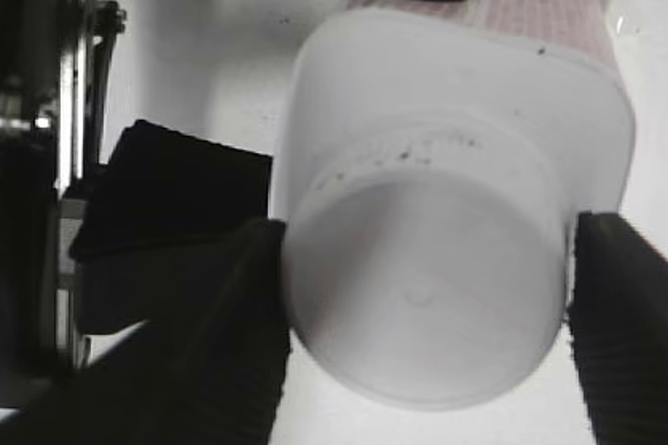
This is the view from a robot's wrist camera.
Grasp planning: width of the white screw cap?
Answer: Approximately 3.7 cm.
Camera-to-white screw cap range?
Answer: The depth is 10.2 cm.
